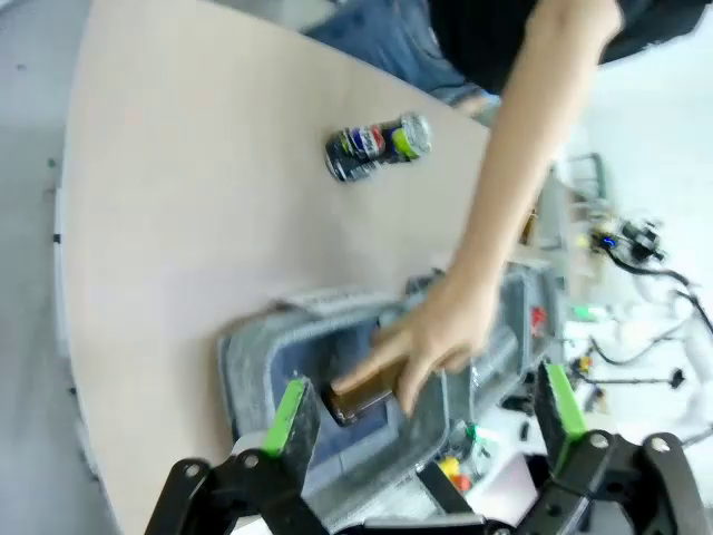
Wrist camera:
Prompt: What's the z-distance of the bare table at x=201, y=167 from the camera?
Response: 0.373 m

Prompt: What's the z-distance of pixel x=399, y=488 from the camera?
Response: 0.823 m

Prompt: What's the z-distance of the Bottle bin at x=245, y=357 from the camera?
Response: 0.338 m

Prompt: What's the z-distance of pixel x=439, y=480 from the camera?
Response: 0.761 m

